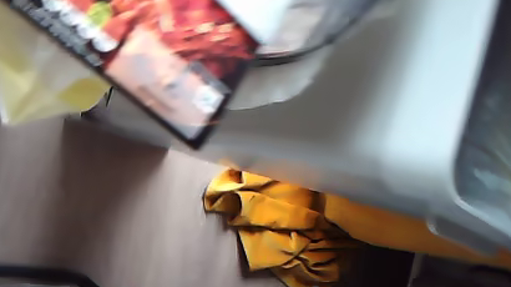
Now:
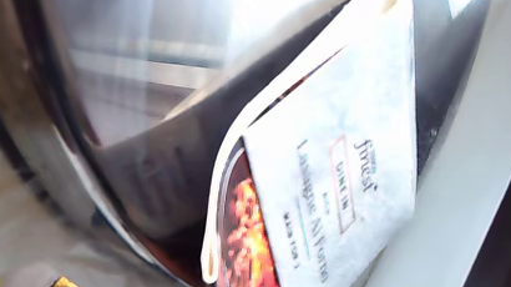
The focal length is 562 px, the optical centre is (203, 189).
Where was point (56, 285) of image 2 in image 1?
[207, 191]
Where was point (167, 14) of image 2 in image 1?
out of view
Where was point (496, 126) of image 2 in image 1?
out of view
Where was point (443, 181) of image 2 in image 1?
out of view
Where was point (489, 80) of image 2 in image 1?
out of view
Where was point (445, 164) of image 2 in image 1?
out of view
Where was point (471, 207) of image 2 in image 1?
out of view
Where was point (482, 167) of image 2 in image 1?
out of view
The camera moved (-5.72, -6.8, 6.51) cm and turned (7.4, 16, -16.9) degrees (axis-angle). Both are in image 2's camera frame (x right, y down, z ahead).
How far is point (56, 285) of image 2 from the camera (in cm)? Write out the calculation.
Same point in image 1: (207, 191)
Lens distortion: small
Corrected for the turn = (207, 191) rotated by (-7.4, -16, 16.9) degrees = (36, 242)
Shift in y = 242 - 285 = -43 px
Pixels from centre = 242 - 189 = 53 px
Depth = (focal length × move down - pixels from centre × move ahead) / shift = (562 × (-6.8) - 53 × 6.51) / (-43) = (-3821.6 - 345.03) / (-43) = -4166.63 / (-43) = 96.9 cm
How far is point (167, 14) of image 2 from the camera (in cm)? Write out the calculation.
Same point in image 1: out of view, so can't triangulate
Estimated depth ≈ 13.3 cm
